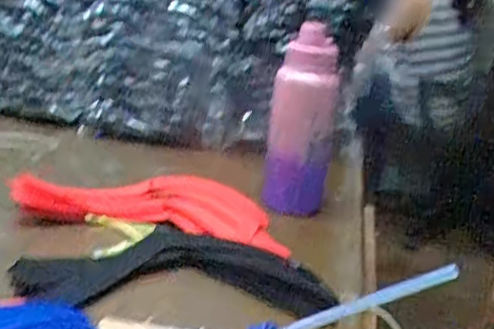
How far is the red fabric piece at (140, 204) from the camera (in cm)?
77.0
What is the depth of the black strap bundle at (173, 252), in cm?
67.3
